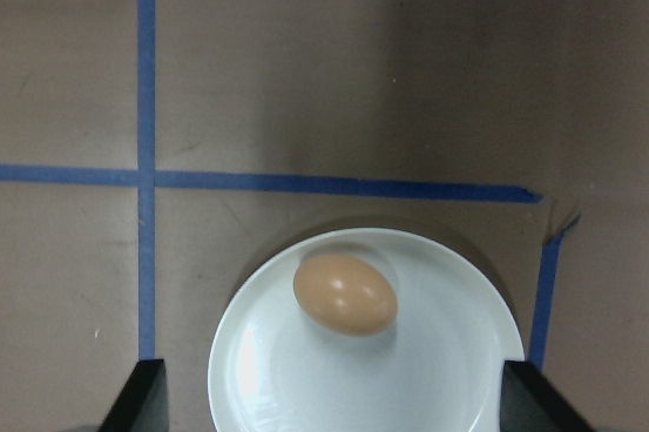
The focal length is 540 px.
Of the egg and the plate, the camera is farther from the plate.
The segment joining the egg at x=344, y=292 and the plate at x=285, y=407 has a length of 10cm.
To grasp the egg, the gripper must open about 6cm.
